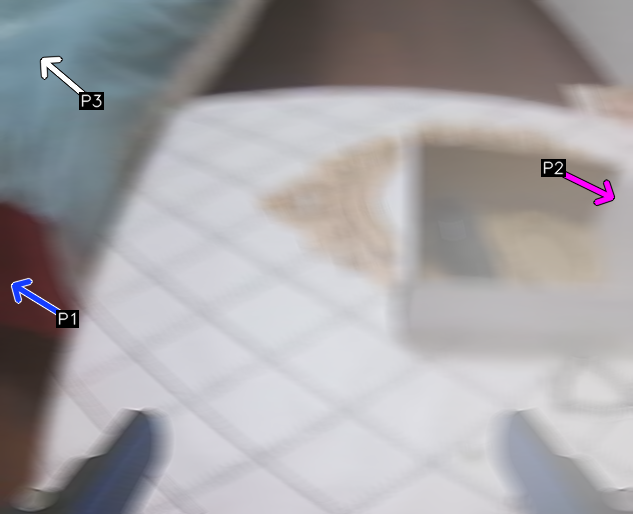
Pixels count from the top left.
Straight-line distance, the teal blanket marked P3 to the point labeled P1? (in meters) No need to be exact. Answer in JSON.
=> {"estimate_m": 0.32}
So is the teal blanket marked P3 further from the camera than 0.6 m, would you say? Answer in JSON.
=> {"estimate": false}
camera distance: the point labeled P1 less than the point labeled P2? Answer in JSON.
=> {"estimate": false}
